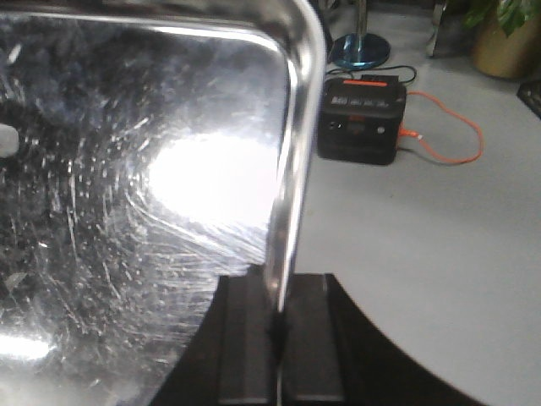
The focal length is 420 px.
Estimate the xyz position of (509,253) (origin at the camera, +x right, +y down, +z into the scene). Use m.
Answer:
(0.726, 0.196, 1.283)

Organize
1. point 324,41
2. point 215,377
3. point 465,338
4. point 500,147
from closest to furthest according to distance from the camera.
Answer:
point 215,377 < point 324,41 < point 465,338 < point 500,147

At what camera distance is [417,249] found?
1.34 metres

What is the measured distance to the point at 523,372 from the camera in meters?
1.06

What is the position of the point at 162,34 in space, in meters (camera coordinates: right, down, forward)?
(-0.053, -0.076, 0.206)

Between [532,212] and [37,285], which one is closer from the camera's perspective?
[37,285]

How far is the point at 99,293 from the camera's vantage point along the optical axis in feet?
0.59

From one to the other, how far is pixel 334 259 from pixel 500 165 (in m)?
0.65

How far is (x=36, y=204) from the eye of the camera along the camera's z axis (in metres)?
0.20

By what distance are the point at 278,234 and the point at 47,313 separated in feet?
0.39

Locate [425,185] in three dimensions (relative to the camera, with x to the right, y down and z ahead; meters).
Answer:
(0.513, -0.011, 1.389)

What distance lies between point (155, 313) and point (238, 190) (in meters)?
0.06

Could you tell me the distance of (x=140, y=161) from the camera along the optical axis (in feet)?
0.58

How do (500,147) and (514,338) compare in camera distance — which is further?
(500,147)

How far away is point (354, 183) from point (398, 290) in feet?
1.31

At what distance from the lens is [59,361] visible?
0.19 metres

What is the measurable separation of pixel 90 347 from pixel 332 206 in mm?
1422

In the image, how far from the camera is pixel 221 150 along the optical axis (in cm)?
17.1

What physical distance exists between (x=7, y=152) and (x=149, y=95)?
0.08m

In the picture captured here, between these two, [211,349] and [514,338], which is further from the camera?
[514,338]

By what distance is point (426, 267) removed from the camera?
51.41 inches

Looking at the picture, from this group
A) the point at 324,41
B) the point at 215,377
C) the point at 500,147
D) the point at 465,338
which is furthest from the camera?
the point at 500,147

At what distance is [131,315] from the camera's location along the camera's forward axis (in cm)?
17.8
